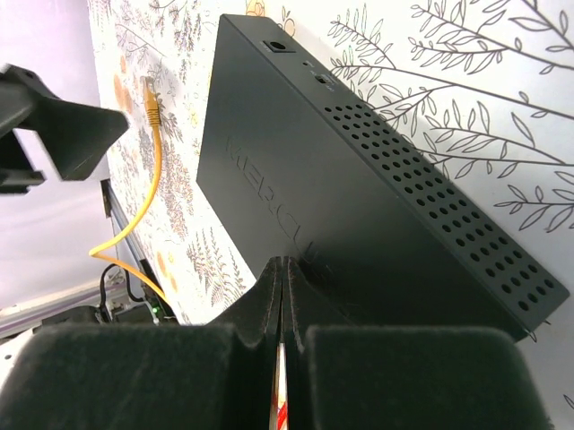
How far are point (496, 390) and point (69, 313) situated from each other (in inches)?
21.22

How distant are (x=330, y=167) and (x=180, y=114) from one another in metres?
0.203

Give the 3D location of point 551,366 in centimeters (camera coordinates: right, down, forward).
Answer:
(7.6, 4.3, 10.0)

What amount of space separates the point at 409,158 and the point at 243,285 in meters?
0.180

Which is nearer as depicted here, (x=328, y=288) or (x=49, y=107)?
(x=328, y=288)

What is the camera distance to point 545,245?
94mm

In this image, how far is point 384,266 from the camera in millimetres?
108

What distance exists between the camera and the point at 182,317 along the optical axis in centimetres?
44.3

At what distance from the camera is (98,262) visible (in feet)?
2.516

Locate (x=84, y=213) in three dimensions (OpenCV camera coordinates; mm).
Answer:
(-388, -10, 669)

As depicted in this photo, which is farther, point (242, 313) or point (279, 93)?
point (279, 93)

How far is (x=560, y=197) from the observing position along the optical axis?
88 millimetres

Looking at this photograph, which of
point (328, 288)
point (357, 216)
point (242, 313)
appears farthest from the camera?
point (328, 288)

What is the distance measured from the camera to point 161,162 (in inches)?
13.67

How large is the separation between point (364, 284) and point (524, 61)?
76 millimetres

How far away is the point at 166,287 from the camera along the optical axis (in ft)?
1.548

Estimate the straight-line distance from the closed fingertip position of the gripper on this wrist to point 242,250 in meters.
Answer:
0.044

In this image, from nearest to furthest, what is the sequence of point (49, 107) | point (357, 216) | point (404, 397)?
point (404, 397) → point (357, 216) → point (49, 107)

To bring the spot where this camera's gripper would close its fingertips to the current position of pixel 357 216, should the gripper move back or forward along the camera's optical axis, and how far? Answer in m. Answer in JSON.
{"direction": "back", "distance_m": 0.037}

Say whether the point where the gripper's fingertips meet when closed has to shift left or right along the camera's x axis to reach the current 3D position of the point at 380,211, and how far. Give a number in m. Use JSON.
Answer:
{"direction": "right", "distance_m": 0.029}

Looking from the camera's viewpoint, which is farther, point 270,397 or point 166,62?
point 166,62

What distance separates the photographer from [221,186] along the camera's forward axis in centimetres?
18.9

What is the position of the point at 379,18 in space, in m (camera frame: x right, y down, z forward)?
(0.031, -0.067, 0.117)

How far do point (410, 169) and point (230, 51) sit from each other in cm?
9.2

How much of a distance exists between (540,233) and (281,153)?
0.088m

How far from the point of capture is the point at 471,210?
0.340 ft

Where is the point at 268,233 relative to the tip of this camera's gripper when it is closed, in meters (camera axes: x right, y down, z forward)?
(-0.007, -0.013, 0.011)
